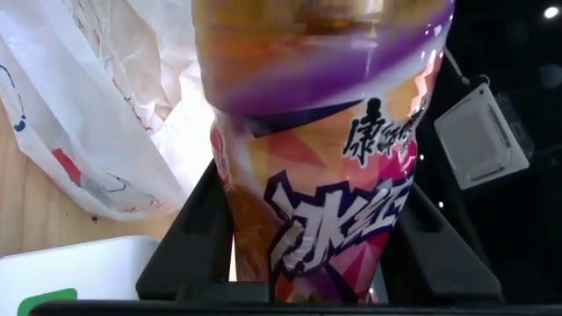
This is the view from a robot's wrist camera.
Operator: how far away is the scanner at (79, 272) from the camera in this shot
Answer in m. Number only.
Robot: 0.100
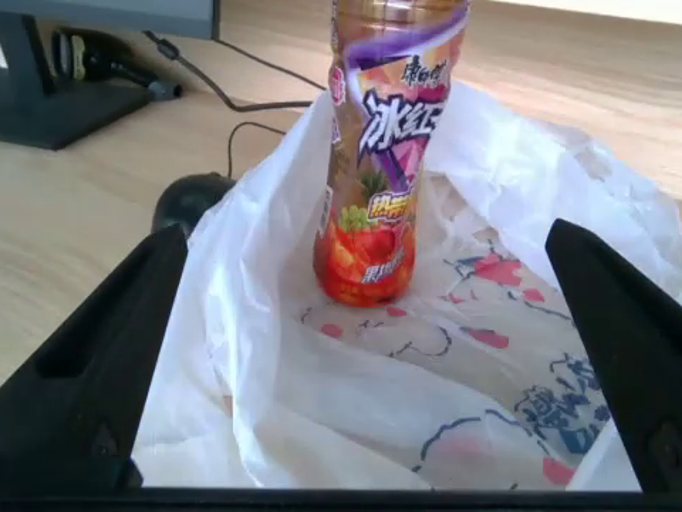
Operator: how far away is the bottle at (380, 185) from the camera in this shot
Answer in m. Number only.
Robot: 0.234
